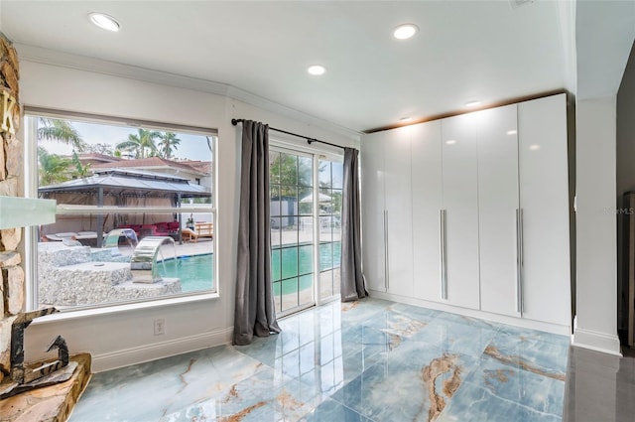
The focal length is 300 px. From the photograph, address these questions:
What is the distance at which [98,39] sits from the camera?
2021 millimetres

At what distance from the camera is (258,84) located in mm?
2775

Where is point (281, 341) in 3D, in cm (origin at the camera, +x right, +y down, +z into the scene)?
(-35, 126, 290)

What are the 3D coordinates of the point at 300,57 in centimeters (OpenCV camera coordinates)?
(-13, -116, 227)

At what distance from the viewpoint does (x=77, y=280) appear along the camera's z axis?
236cm

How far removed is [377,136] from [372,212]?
1092mm

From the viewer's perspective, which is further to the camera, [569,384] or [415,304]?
[415,304]

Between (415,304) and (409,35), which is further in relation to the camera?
(415,304)

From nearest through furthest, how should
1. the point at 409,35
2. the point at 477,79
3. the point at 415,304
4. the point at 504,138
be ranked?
the point at 409,35 < the point at 477,79 < the point at 504,138 < the point at 415,304

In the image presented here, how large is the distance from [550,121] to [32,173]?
450 centimetres

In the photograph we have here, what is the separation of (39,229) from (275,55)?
2.18 metres

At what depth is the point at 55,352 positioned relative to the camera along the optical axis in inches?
87.1

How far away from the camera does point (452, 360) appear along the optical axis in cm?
247

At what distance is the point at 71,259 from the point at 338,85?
2662 millimetres

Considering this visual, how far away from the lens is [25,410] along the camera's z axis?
1.67 metres

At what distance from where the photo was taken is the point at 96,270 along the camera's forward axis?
2436 millimetres

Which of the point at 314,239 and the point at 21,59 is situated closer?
the point at 21,59

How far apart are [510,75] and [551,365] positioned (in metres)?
2.41

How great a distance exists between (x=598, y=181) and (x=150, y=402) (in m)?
3.87

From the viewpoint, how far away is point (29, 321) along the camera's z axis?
1.97 meters

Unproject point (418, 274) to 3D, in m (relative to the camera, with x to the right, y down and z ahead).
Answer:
(1.31, 0.82, 3.89)

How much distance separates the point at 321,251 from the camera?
13.4 feet

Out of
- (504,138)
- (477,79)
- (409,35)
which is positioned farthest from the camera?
(504,138)
